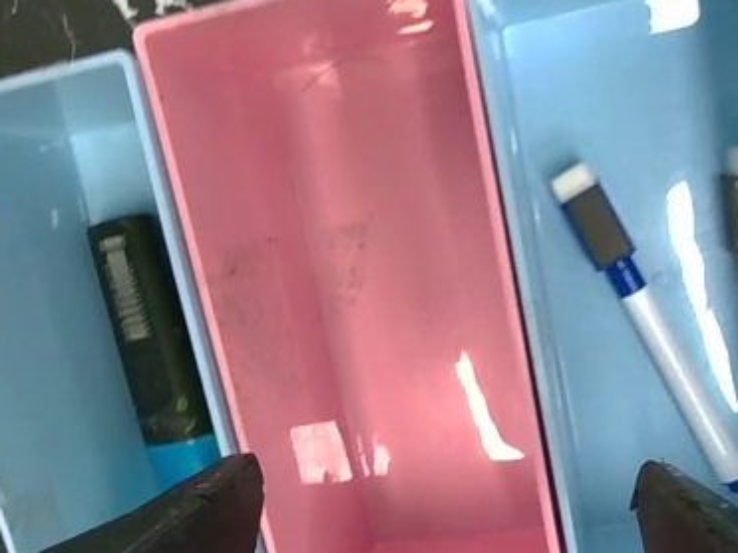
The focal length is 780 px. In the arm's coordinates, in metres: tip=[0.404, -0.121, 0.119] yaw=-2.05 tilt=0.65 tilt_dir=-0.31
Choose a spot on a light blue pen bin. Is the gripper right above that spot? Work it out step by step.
Light blue pen bin: pixel (0, 172)
Spot straight below the gripper: (494, 359)
Gap right in the image ≈ -0.141 m
Gap up in the image ≈ 0.056 m
Image right, in the arm's axes = (cos(yaw), sin(yaw)) = (cos(-2.05), sin(-2.05)) = (-0.461, -0.887)
Image up, in the arm's axes = (-sin(yaw), cos(yaw)) = (0.887, -0.461)
Move = gap right · image right + gap up · image up = -0.141 · (-0.461, -0.887) + 0.056 · (0.887, -0.461) = (0.115, 0.099) m
Goal = tip + move = (0.404, -0.121) + (0.115, 0.099) = (0.519, -0.022) m
Length of the move = √(0.115² + 0.099²) = 0.152 m
Lined up (within 0.02 m)? 0.152 ≥ 0.02, so no
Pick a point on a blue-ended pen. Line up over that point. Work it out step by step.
Blue-ended pen: pixel (587, 207)
Spot straight below the gripper: (494, 359)
Gap right in the image ≈ 0.026 m
Gap up in the image ≈ 0.048 m
Image right, in the arm's axes = (cos(yaw), sin(yaw)) = (cos(-2.05), sin(-2.05)) = (-0.461, -0.887)
Image up, in the arm's axes = (-sin(yaw), cos(yaw)) = (0.887, -0.461)
Move = gap right · image right + gap up · image up = 0.026 · (-0.461, -0.887) + 0.048 · (0.887, -0.461) = (0.031, -0.045) m
Goal = tip + move = (0.404, -0.121) + (0.031, -0.045) = (0.435, -0.166) m
Length of the move = √(0.031² + (-0.045)²) = 0.055 m
Already lined up (within 0.02 m)? 0.055 ≥ 0.02, so no
